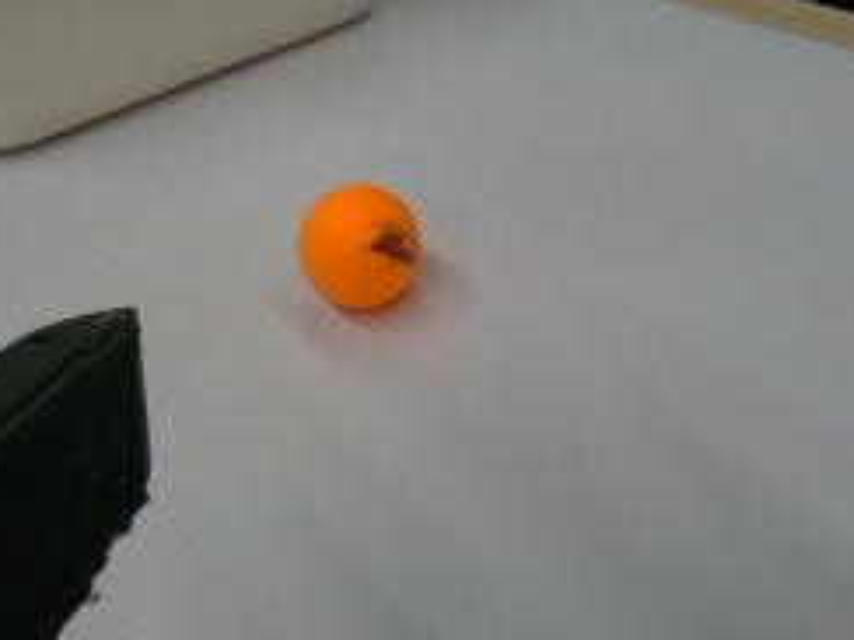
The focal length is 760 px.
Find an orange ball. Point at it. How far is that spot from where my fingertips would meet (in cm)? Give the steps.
Where the fingertips would meet: pixel (499, 320), depth: about 11.2 cm
Orange ball: pixel (362, 232), depth: about 23.2 cm
Forward = object depth - fingertip depth = 23.2 - 11.2 = 12.0 cm
Right of the fingertips: about -3.2 cm
Down from the fingertips: about -2.0 cm
Distance = sqrt(forward^2 + right^2 + down^2) = sqrt(12.0^2 + (-3.2)^2 + (-2.0)^2) = 12.6 cm
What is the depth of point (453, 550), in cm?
18.6
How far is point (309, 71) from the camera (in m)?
0.400
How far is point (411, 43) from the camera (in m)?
0.416
